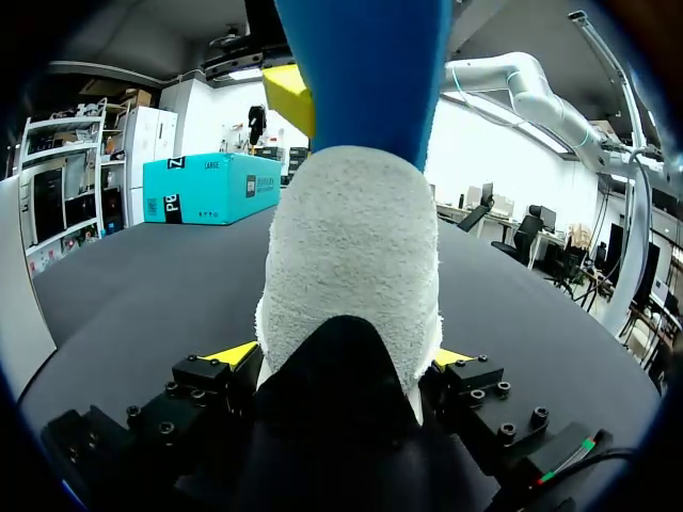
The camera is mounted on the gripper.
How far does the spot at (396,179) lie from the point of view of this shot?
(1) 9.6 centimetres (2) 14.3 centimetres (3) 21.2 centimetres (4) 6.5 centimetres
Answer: 4
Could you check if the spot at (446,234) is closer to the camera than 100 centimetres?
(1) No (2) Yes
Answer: 2
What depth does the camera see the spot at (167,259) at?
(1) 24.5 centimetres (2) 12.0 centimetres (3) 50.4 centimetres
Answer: 1
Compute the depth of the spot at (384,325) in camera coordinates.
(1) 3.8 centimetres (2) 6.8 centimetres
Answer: 2
